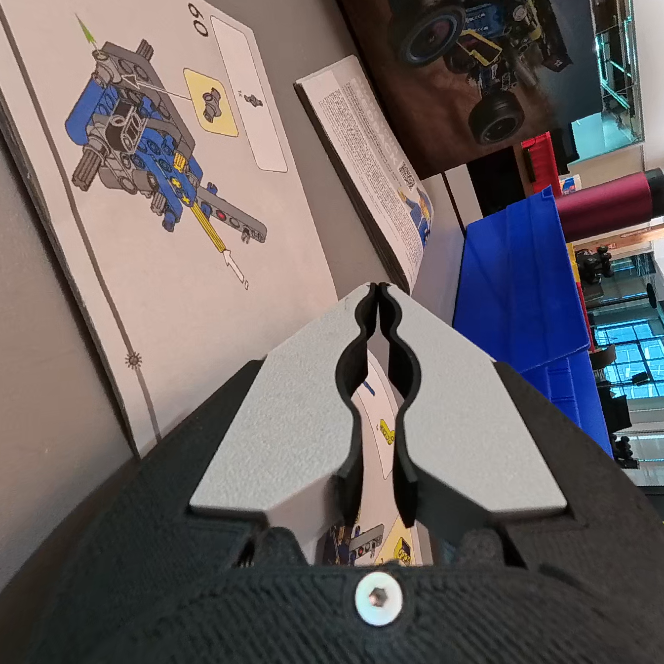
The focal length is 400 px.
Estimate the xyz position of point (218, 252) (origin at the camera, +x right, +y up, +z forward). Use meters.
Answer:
(-0.035, 0.026, 0.132)

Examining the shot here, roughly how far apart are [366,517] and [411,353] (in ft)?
0.28

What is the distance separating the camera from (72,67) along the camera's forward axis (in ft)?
0.34

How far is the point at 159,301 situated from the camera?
11.1cm

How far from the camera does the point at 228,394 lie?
0.290 feet

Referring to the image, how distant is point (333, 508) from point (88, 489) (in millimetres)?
54

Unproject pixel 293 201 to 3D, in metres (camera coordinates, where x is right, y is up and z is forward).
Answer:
(-0.015, 0.056, 0.171)

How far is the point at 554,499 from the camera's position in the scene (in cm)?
6.2

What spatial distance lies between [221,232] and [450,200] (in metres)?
0.36

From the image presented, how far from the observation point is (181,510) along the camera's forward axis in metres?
0.07

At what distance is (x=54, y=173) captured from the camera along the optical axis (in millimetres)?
95

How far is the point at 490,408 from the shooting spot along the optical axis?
0.08 metres

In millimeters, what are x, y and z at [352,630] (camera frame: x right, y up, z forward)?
(3, -35, 48)

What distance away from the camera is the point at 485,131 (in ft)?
0.92

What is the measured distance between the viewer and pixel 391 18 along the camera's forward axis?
25.3 cm
